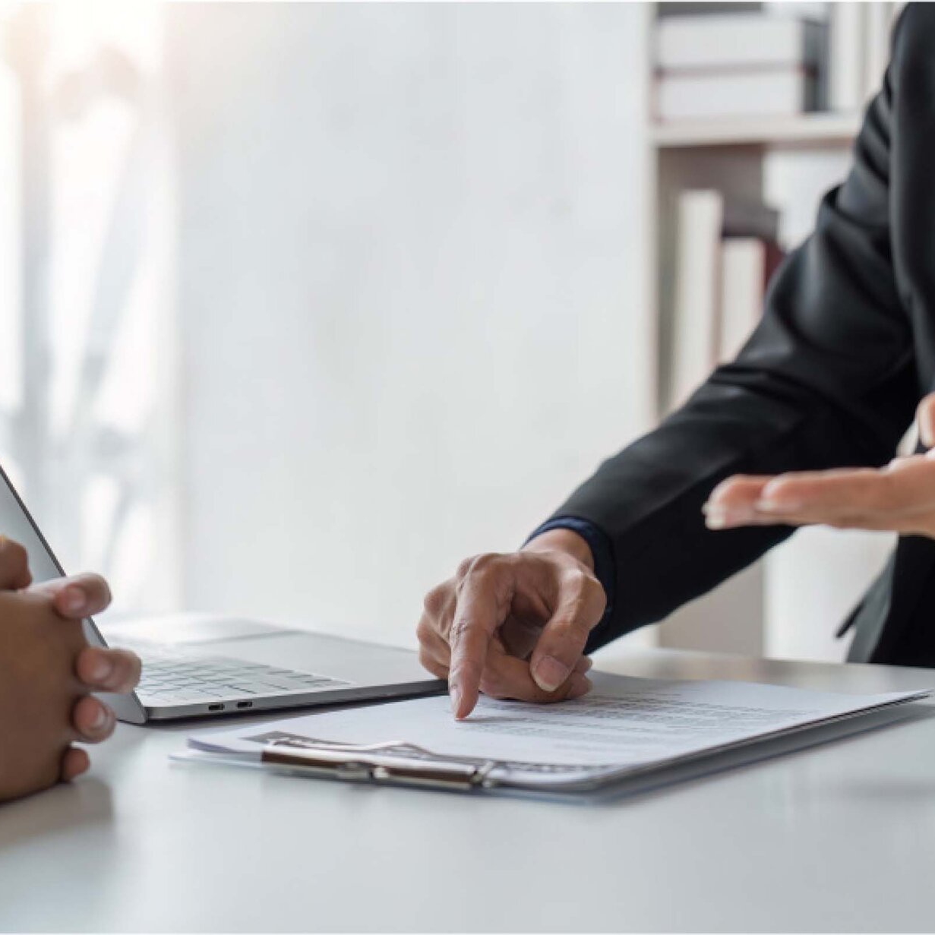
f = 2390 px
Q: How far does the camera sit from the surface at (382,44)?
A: ~266cm
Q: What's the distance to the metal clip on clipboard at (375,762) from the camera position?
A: ~98cm
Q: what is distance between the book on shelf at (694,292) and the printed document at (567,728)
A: ~130cm
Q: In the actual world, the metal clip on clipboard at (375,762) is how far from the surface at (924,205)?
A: ~75cm
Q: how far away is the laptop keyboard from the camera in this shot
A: ~122cm
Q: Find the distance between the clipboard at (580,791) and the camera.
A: ~96cm
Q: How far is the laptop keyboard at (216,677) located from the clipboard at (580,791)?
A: ~31cm
